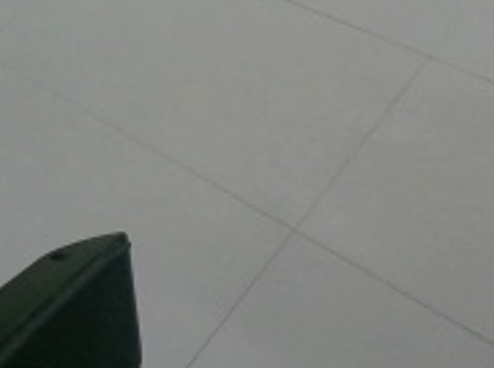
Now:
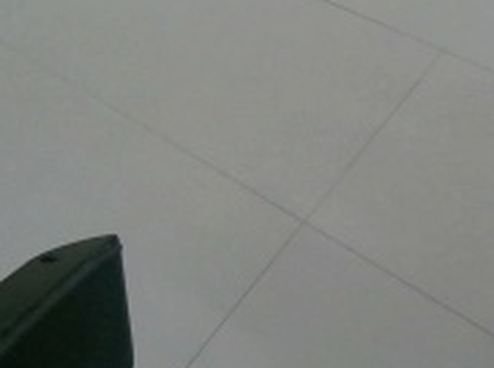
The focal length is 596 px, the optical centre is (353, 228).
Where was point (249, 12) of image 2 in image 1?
[237, 23]
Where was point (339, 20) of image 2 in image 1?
[326, 29]
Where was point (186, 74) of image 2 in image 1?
[176, 87]
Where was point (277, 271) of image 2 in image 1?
[268, 279]
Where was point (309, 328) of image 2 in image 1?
[301, 336]
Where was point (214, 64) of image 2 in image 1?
[203, 75]
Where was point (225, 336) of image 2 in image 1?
[217, 346]
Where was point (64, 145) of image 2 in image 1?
[55, 160]
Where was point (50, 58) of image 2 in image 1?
[41, 74]
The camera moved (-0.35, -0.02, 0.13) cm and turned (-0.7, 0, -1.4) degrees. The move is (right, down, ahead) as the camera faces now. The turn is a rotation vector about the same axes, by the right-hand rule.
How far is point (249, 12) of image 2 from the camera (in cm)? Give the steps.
In image 1: (237, 23)
Lens distortion: small
Without the rotation = (237, 23) rotated by (0.7, 0, 1.4) degrees = (242, 12)
Disparity in x = 242 - 249 = -7 px, too small to triangulate
Estimated depth ≈ 26.1 cm
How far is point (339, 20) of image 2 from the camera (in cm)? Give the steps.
In image 1: (326, 29)
Lens distortion: small
Without the rotation = (326, 29) rotated by (0.7, 0, 1.4) degrees = (331, 20)
Disparity in x = 331 - 339 = -8 px, too small to triangulate
Estimated depth ≈ 25.3 cm
